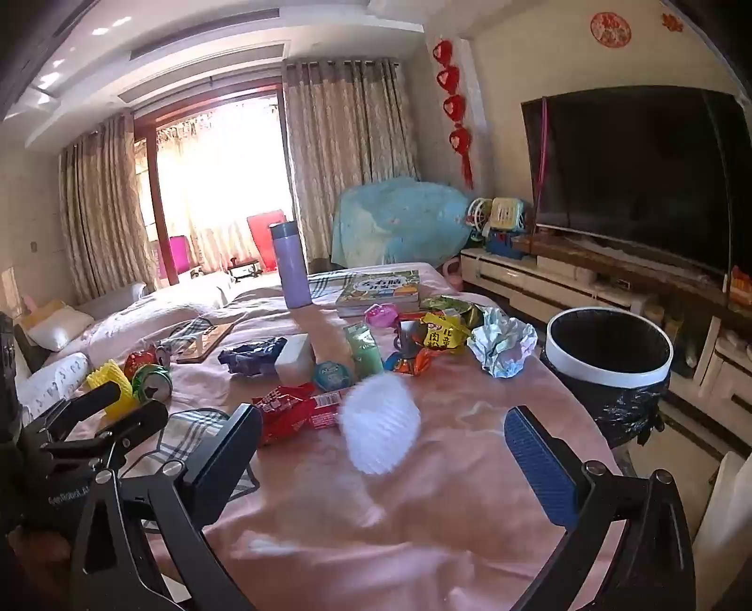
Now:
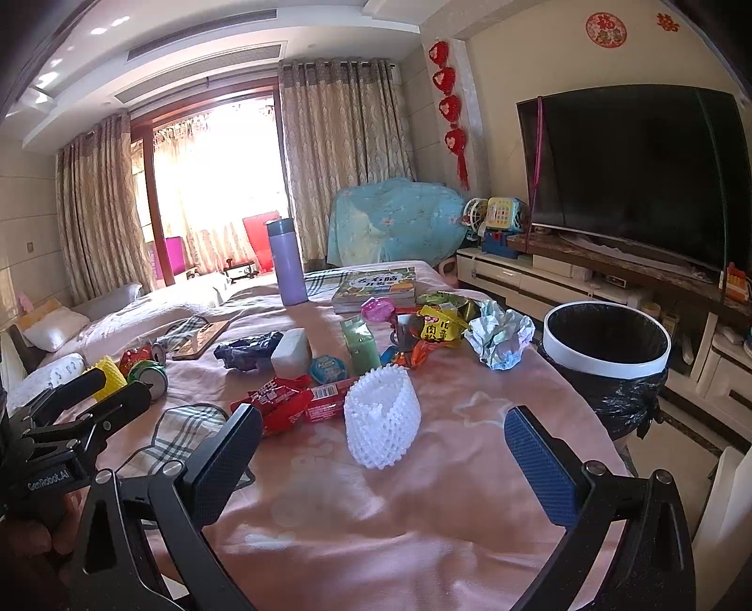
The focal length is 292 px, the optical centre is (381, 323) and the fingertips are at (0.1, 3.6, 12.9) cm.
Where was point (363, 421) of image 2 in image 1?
[365, 427]
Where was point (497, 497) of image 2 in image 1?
[497, 506]
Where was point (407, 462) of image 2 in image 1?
[408, 470]
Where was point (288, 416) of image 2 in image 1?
[291, 423]
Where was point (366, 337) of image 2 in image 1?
[370, 344]
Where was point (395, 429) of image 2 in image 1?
[398, 439]
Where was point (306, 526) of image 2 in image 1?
[310, 533]
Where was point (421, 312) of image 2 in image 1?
[424, 319]
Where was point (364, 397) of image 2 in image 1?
[367, 403]
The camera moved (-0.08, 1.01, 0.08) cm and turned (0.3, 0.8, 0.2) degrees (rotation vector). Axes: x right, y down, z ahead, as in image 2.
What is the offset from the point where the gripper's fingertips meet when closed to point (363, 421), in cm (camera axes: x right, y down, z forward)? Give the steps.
Match in image 1: (365, 427)
Lens distortion: too large to triangulate
Depth by eye ≈ 21.0 cm
Right of the camera ≈ -1.4 cm
Down from the camera ≈ 7.3 cm
Offset = (right, down, depth) − fingertips = (-1.4, 7.3, 21.0) − (0.1, 3.6, 12.9) = (-1.5, 3.7, 8.1) cm
Between the fingers? no
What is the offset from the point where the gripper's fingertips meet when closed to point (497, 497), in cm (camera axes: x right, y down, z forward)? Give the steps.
Match in image 1: (497, 506)
Lens distortion: too large to triangulate
Depth by eye ≈ 16.4 cm
Right of the camera ≈ 8.1 cm
Down from the camera ≈ 12.0 cm
Offset = (right, down, depth) − fingertips = (8.1, 12.0, 16.4) − (0.1, 3.6, 12.9) = (8.0, 8.4, 3.5) cm
Between the fingers? no
